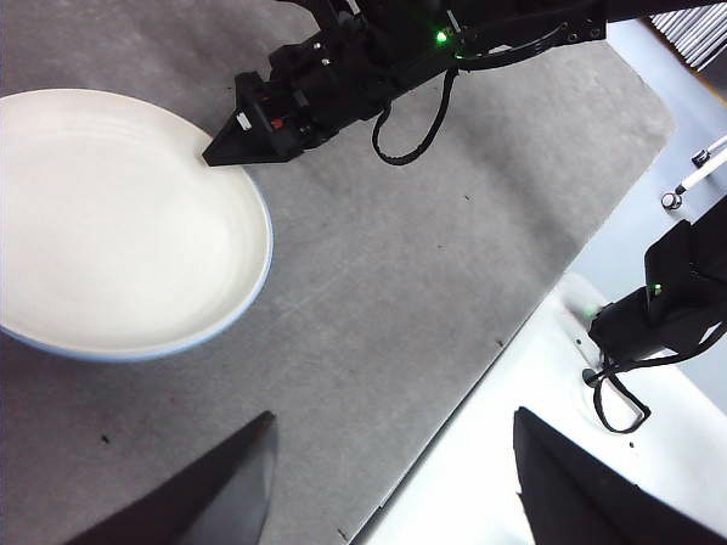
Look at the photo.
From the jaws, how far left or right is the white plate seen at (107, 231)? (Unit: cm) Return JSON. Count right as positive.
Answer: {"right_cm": -18.5}
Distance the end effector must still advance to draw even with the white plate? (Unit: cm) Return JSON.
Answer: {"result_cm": 24.0}
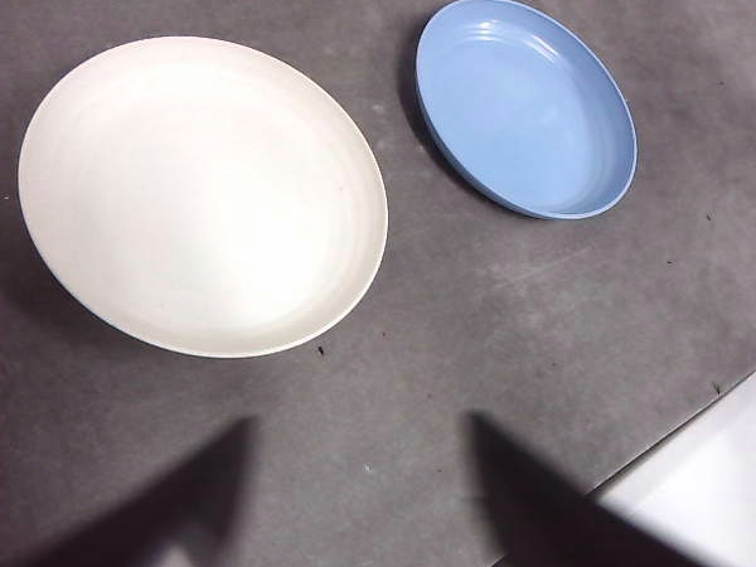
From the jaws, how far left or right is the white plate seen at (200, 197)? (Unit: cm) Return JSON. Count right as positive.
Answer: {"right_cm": -9.8}
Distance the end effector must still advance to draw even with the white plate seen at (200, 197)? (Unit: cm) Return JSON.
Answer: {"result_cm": 23.6}
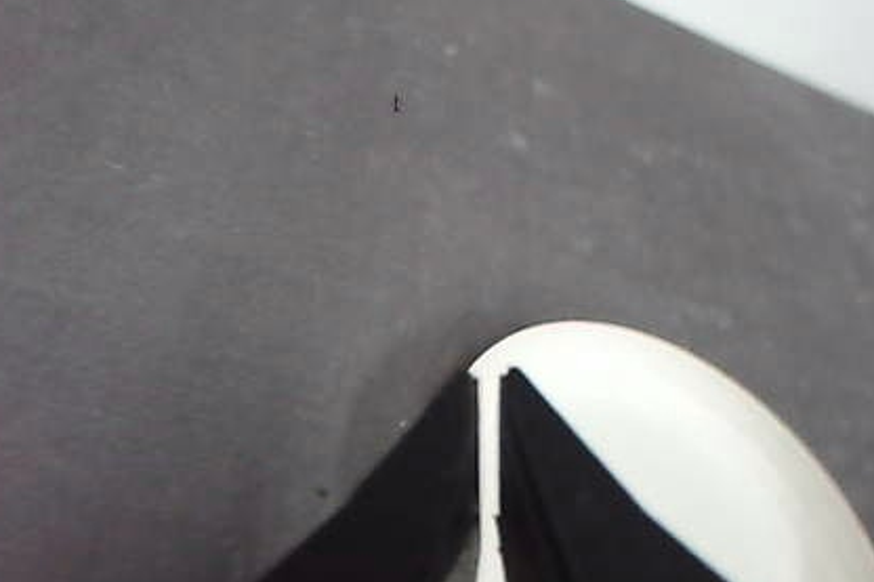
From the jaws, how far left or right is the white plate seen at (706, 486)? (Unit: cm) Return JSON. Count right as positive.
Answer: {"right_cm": 9.3}
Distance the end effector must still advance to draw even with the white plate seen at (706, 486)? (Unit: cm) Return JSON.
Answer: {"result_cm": 23.8}
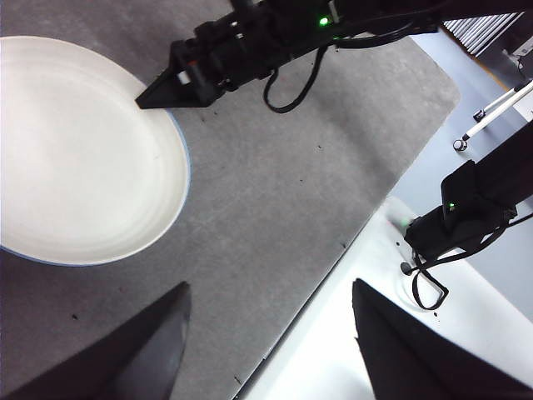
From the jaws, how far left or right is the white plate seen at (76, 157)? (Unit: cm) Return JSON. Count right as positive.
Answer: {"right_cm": -17.2}
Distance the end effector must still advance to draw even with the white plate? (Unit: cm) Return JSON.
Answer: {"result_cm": 21.9}
